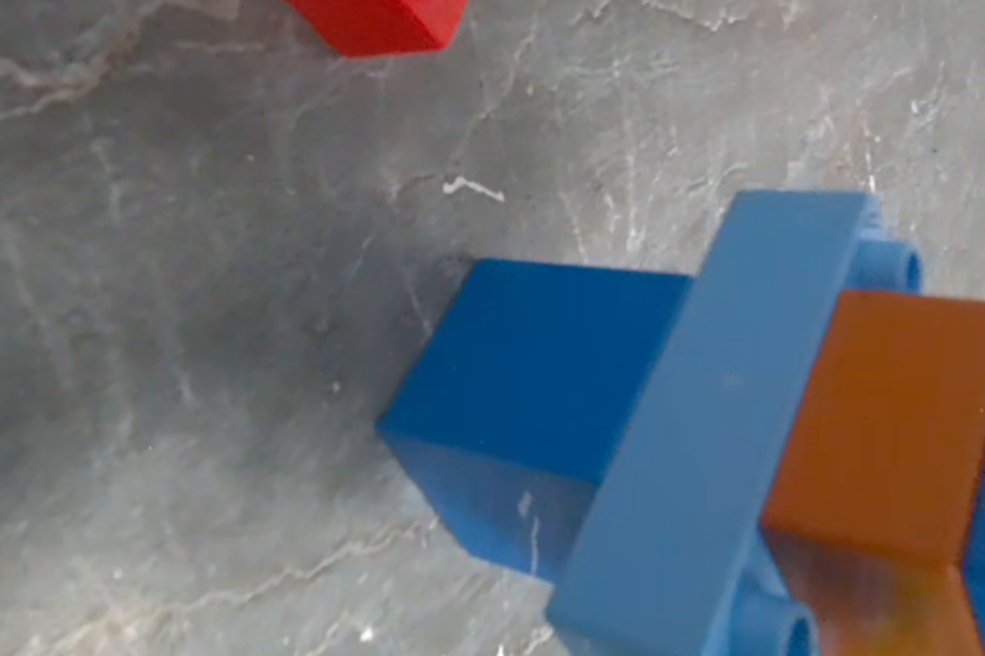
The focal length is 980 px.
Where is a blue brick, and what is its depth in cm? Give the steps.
Position in the image: (504, 421)
Edges: (453, 534), (573, 267)
Apparent span = sqrt((573 - 453)^2 + (534 - 267)^2) = 293 px
Physical span ≈ 4.1 cm
Depth = focal length * physical span / apparent span = 980 * 4.1 / 293 = 13.7 cm
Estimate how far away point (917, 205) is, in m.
0.346
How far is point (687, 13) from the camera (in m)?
0.209
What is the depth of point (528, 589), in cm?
17.0
